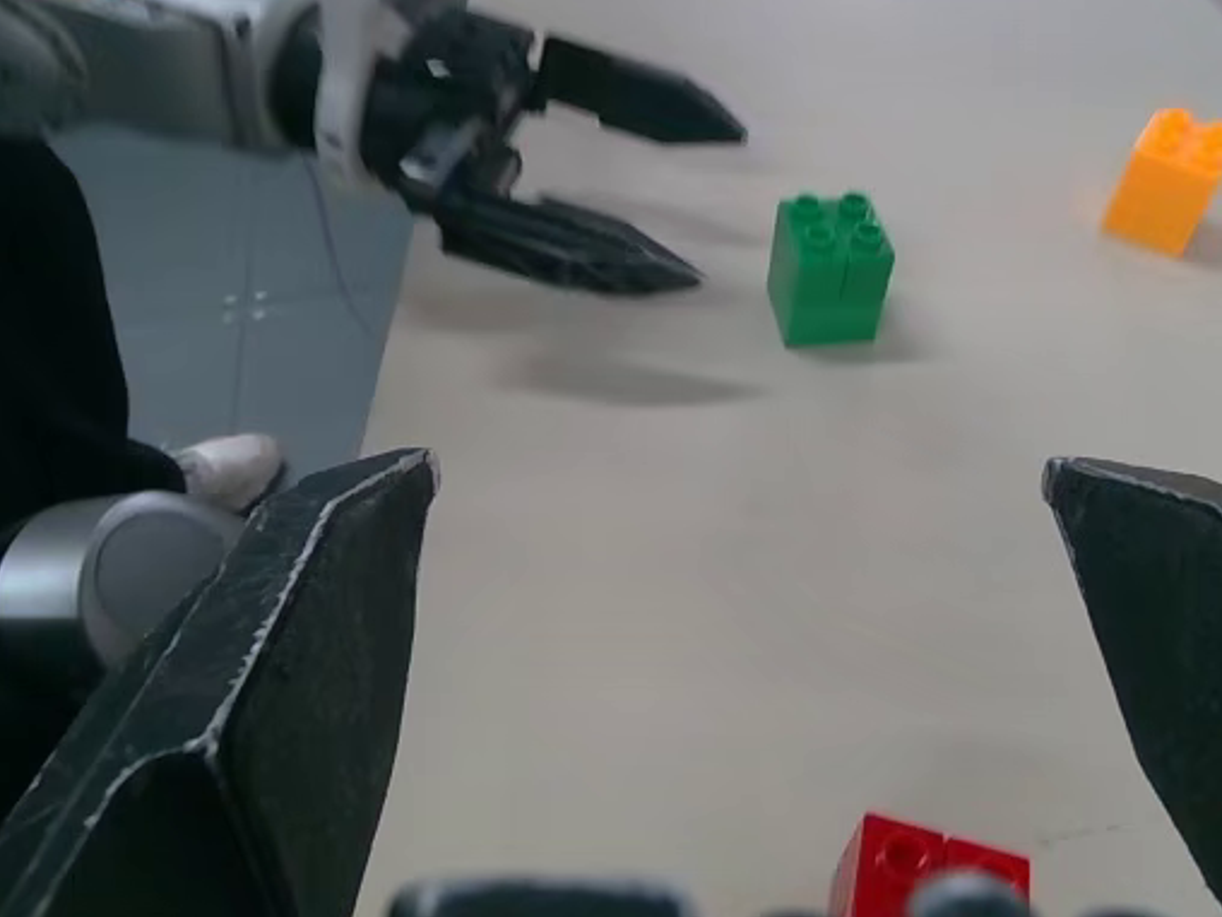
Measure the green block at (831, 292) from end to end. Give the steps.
True span ≈ 4.5 cm
Endpoints: (827, 202), (834, 343)
Apparent span = √((834 - 827)² + (343 - 202)²) = 141 px
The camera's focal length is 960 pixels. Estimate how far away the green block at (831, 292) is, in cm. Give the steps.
Distance = focal length · true span / apparent span = 960 · 4.5 / 141 = 30.6 cm
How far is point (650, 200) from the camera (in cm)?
35.7
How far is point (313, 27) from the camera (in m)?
0.292
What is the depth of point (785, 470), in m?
0.277
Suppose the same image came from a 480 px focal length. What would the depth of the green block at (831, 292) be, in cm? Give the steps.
Distance = focal length · true span / apparent span = 480 · 4.5 / 141 = 15.3 cm
